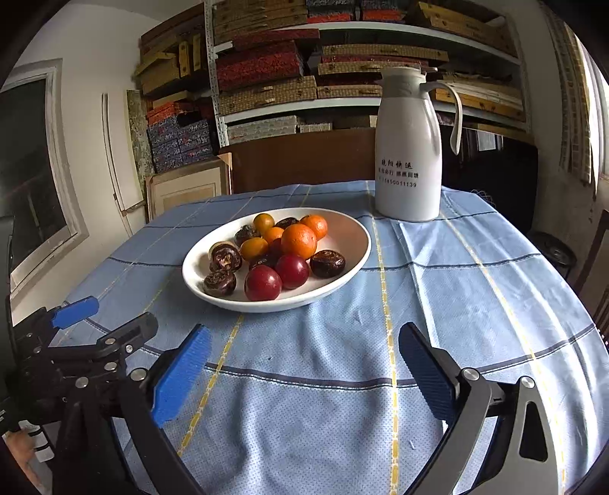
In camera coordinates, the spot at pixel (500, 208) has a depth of 101.0 cm.
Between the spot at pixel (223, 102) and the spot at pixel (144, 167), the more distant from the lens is the spot at pixel (144, 167).
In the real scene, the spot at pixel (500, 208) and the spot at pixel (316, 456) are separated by 151.0 cm, point to point.
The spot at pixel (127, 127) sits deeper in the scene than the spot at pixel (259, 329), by 77.1 cm.
